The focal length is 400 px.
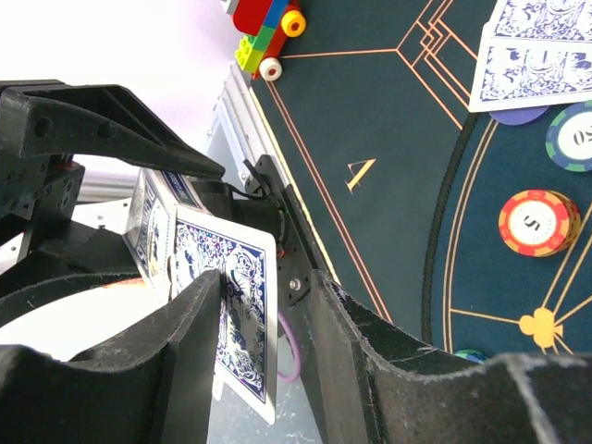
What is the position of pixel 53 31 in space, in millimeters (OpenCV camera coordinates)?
(-315, -247, 500)

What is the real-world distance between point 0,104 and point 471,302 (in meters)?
0.301

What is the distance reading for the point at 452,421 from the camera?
0.140 feet

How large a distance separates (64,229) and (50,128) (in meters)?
0.095

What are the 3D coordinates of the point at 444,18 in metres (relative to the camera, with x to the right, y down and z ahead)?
(0.118, -0.162, 0.327)

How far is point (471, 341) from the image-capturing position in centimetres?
29.7

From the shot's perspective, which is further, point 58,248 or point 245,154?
point 245,154

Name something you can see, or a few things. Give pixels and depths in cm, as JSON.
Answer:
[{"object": "blue-backed card", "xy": [236, 296], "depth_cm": 14.1}]

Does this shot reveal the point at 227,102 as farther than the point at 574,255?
Yes

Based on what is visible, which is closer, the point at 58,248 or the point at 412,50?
the point at 58,248

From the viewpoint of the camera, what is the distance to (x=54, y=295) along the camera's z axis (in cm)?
20.0

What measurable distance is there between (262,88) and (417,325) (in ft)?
1.268

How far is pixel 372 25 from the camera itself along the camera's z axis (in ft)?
1.291

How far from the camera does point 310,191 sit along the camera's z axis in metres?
0.470

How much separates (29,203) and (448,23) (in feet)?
1.057

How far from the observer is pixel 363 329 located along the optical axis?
3.49 inches

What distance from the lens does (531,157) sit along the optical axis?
26.8cm

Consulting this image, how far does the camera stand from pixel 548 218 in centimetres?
24.3
